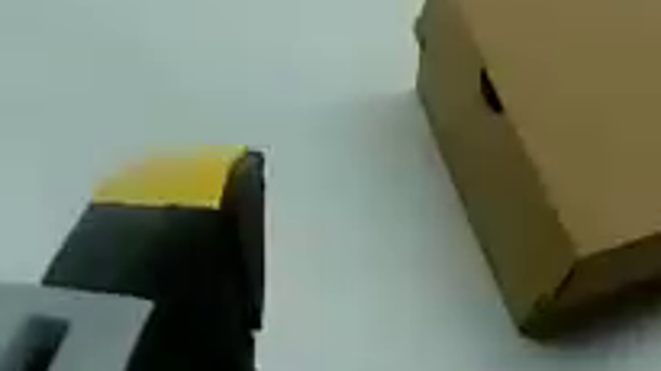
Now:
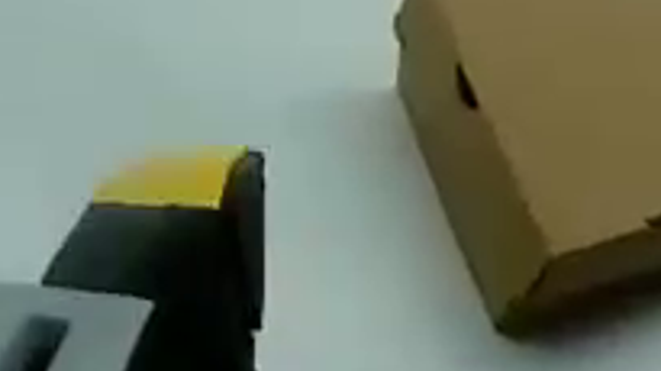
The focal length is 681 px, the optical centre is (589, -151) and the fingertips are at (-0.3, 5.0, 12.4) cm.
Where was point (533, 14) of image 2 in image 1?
[553, 18]
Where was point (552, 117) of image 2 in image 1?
[576, 120]
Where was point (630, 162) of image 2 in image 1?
[653, 164]
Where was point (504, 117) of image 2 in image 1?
[528, 121]
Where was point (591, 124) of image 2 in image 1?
[614, 126]
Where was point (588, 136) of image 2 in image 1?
[611, 138]
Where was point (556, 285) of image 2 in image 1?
[584, 285]
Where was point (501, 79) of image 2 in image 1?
[523, 82]
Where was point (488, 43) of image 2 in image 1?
[509, 47]
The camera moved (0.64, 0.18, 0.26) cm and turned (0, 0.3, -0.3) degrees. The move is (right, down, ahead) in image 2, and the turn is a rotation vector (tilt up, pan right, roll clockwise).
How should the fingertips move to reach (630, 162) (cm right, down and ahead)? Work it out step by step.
Same point in image 1: (653, 164)
Lens distortion: too large to triangulate
Estimated depth: about 24.1 cm
Right of the camera: about 1.6 cm
Down from the camera: about 12.0 cm
Offset = (right, down, depth) - fingertips = (1.6, 12.0, 24.1) - (-0.3, 5.0, 12.4) = (1.9, 7.0, 11.7) cm
Is that point where the fingertips would close? no
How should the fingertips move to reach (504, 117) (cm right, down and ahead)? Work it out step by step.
Same point in image 1: (528, 121)
Lens distortion: too large to triangulate
Estimated depth: about 24.2 cm
Right of the camera: about -3.2 cm
Down from the camera: about 10.1 cm
Offset = (right, down, depth) - fingertips = (-3.2, 10.1, 24.2) - (-0.3, 5.0, 12.4) = (-2.9, 5.1, 11.8) cm
Is that point where the fingertips would close? no
